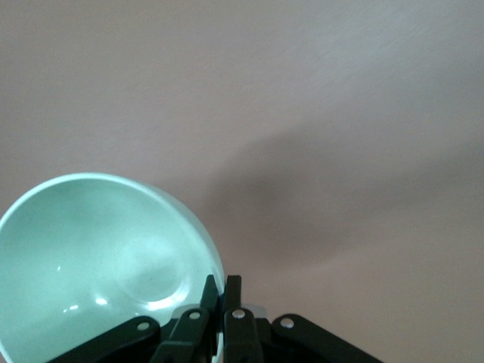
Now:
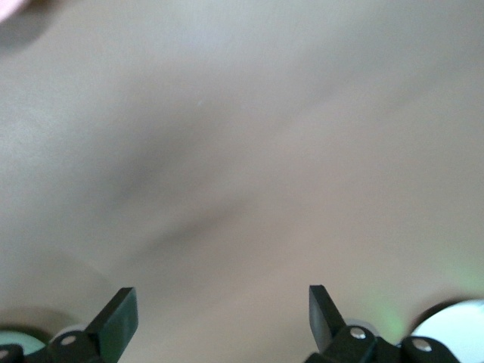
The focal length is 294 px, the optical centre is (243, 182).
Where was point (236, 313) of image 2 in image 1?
[363, 328]
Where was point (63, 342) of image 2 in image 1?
on the gripper
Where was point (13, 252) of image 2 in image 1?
[152, 157]
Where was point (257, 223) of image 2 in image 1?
[437, 202]
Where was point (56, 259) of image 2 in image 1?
[189, 179]
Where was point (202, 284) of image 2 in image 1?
[337, 269]
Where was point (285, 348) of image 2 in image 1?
out of view
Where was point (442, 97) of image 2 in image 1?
out of view
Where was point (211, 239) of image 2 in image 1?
[373, 207]
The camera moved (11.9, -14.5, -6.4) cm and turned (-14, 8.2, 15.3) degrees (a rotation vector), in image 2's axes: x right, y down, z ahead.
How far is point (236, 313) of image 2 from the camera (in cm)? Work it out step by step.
Same point in image 1: (363, 328)
Lens distortion: small
With the camera's turn undone = (363, 328) rotated by (14, -8.2, -15.3) degrees = (331, 216)
Shift in y = 216 - 313 = -97 px
Pixels from centre = 216 - 182 = 34 px
Depth = (focal length * move down - pixels from centre * move ahead) / shift = (294 * (-14.5) - 34 * (-6.4)) / (-97) = (-4263 - (-217.6)) / (-97) = -4045.4 / (-97) = 41.7 cm
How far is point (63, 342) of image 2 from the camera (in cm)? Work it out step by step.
Same point in image 1: it moves with the camera, so can't triangulate
Depth by eye: about 10.1 cm
